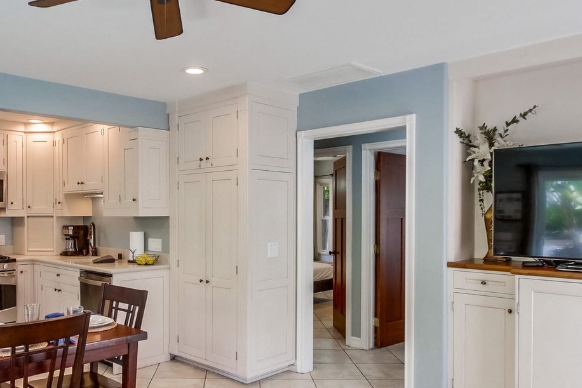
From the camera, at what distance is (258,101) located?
410cm

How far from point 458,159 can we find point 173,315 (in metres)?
2.72

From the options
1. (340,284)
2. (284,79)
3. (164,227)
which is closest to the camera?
(284,79)

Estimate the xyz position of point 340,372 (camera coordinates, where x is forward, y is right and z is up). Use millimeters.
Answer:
(4398, 416, -1560)

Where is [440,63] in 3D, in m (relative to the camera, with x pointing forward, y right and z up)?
(3.63, 0.97, 0.86)

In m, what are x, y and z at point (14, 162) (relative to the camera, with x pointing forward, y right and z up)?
(5.33, -3.15, 0.36)

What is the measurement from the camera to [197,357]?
4.28m

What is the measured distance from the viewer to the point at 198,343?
14.1ft

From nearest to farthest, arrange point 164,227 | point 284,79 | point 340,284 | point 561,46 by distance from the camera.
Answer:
point 561,46 → point 284,79 → point 164,227 → point 340,284

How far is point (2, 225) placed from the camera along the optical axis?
5.53 m

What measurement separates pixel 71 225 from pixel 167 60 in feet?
9.99

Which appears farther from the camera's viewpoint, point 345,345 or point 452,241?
point 345,345

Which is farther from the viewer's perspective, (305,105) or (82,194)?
(82,194)

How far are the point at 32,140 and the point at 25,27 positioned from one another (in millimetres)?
3150

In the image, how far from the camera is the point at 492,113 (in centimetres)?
388

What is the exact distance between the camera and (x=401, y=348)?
17.3 ft

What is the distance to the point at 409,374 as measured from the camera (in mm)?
3723

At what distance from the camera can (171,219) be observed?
4.57m

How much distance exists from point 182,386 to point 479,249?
2481 millimetres

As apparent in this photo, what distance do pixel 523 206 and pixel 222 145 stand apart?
2.20 meters

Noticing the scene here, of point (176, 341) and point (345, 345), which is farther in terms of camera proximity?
point (345, 345)

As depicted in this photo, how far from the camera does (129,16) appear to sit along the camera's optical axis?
255 centimetres

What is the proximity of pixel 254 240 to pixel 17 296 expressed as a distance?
9.77ft
